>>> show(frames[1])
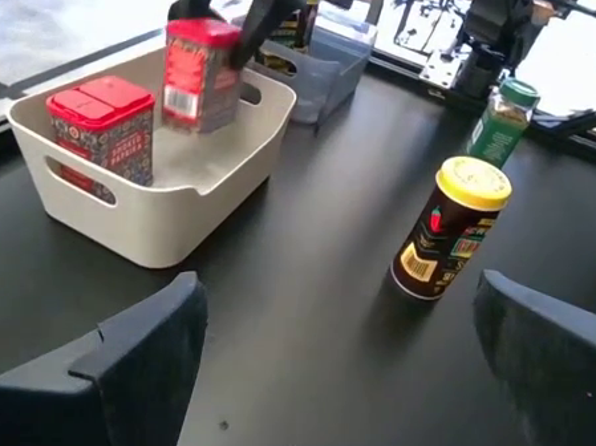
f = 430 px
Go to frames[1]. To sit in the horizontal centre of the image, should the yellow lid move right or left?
left
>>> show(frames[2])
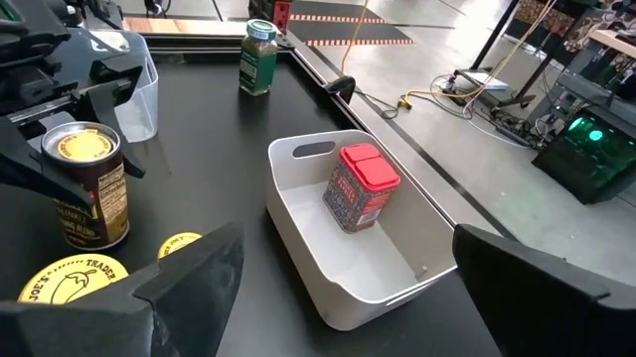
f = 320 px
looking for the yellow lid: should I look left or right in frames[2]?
left
